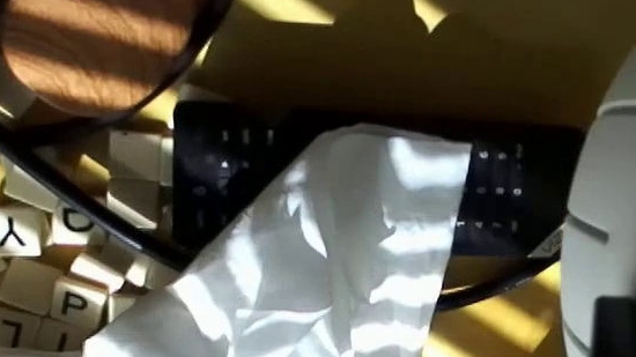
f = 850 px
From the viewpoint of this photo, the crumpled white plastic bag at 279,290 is 29.0 cm away.
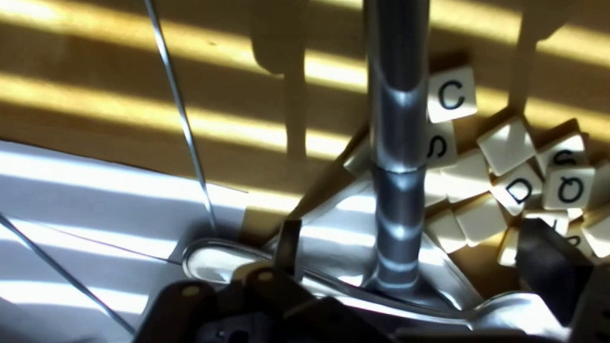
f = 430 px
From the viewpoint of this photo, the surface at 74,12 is 15.2 cm away.
